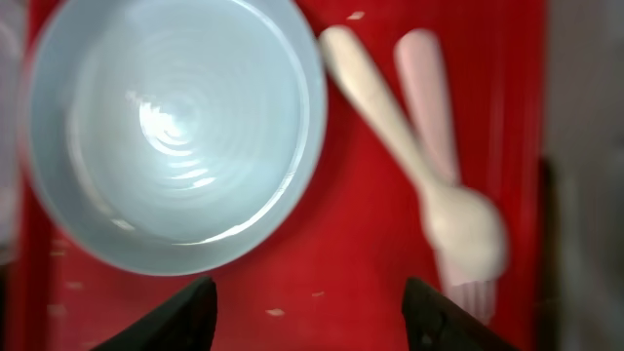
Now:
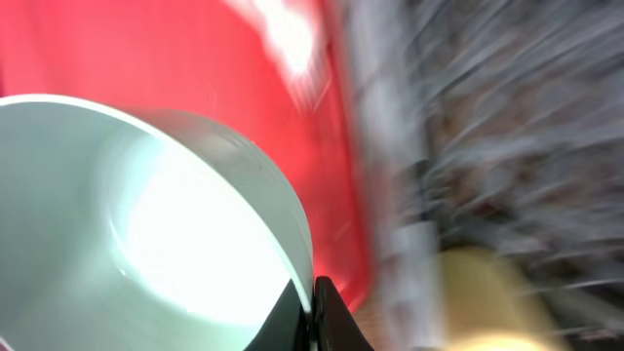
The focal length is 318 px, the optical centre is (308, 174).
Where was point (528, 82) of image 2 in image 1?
out of view
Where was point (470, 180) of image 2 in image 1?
out of view
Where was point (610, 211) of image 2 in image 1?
out of view
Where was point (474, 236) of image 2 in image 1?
out of view
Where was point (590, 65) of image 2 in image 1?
out of view
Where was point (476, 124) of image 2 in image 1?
out of view
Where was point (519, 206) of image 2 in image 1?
out of view
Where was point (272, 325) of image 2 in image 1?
on the gripper
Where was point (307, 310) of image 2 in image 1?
on the gripper
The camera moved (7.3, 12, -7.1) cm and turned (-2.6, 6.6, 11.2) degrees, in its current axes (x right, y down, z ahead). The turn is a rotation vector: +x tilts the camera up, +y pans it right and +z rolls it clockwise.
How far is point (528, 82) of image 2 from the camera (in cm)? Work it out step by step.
In image 1: out of view, so can't triangulate
Estimated depth ≈ 23.8 cm
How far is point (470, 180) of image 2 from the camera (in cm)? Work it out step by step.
In image 1: out of view, so can't triangulate
Estimated depth ≈ 24.4 cm
